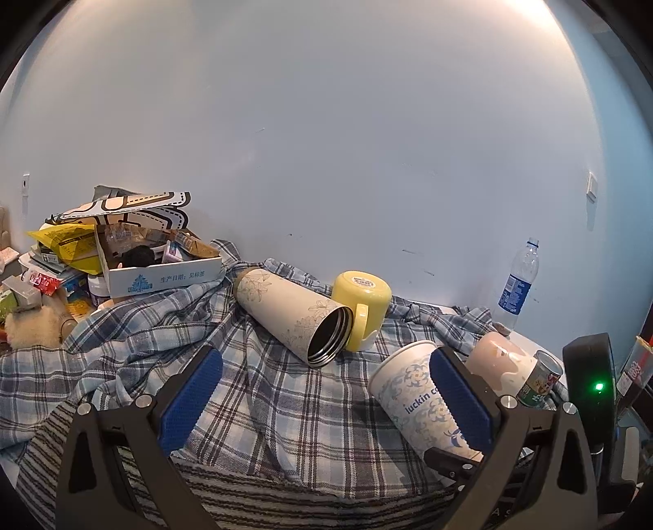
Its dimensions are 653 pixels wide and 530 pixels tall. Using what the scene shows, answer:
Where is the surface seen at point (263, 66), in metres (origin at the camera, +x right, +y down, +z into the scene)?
(-0.129, -0.424, 0.366)

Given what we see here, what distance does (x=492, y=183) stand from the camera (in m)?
0.47

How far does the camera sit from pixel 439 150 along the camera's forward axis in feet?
1.46

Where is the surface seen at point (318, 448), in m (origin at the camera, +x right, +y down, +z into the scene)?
(-0.006, 0.152, 0.182)

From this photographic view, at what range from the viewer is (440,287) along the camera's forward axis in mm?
559

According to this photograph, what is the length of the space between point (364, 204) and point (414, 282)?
0.698ft

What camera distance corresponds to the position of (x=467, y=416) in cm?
6.9

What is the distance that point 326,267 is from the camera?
0.53m

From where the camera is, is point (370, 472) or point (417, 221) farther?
point (417, 221)

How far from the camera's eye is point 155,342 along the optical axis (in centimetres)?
21.2

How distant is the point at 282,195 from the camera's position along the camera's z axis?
472mm

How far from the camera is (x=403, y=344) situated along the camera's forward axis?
0.38m

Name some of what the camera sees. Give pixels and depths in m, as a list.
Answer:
- paper coffee cup [416,400]: 0.182 m

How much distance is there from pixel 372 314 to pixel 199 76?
1.909ft

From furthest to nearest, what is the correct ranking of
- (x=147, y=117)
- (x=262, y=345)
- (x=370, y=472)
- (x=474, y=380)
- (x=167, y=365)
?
(x=147, y=117) → (x=262, y=345) → (x=167, y=365) → (x=370, y=472) → (x=474, y=380)

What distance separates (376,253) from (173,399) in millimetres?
493

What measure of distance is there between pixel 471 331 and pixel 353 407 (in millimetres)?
328

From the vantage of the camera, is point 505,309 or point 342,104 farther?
point 505,309
